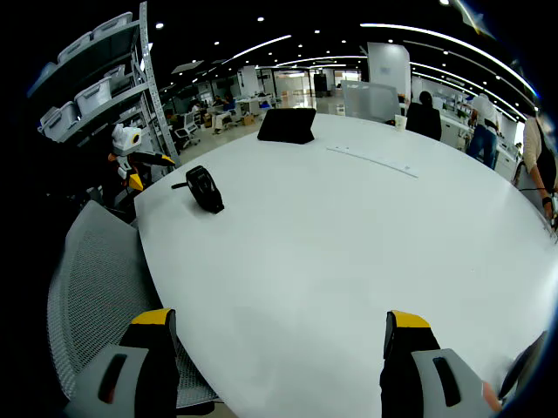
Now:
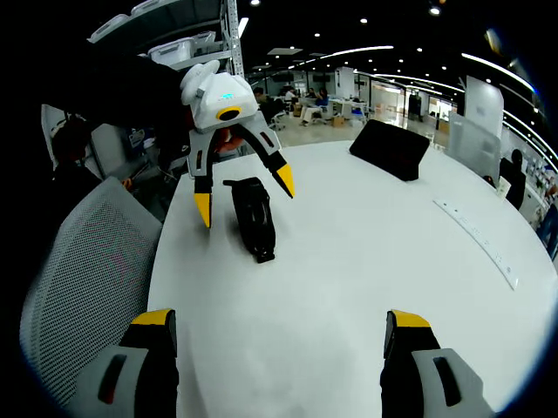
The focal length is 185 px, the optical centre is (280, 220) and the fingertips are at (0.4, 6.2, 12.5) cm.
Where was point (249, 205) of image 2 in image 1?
[200, 177]
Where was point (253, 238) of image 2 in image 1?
[208, 203]
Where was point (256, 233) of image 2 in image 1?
[210, 194]
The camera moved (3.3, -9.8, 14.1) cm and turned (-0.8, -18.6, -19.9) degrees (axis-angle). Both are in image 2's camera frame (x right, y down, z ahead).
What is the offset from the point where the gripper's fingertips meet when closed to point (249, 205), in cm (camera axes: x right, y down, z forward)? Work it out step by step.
In image 1: (200, 177)
Lens distortion: too large to triangulate
Depth ≈ 23.7 cm
Right of the camera = (x − centre x) × depth / focal length = (249 − 280) × 23.7 / 185 = -4.0 cm
Down from the camera = (y − centre y) × depth / focal length = (205 − 220) × 23.7 / 185 = -1.9 cm
Offset = (right, down, depth) − fingertips = (-4.0, -1.9, 23.7) − (0.4, 6.2, 12.5) = (-4.4, -8.1, 11.2) cm
Between the fingers? no
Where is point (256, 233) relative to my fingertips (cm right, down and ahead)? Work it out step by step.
In image 1: (210, 194)
Lens distortion: too large to triangulate
Depth ≈ 23.7 cm
Right of the camera = (x − centre x) × depth / focal length = (256 − 280) × 23.7 / 185 = -3.1 cm
Down from the camera = (y − centre y) × depth / focal length = (233 − 220) × 23.7 / 185 = 1.7 cm
Offset = (right, down, depth) − fingertips = (-3.1, 1.7, 23.7) − (0.4, 6.2, 12.5) = (-3.5, -4.5, 11.2) cm
Between the fingers? no
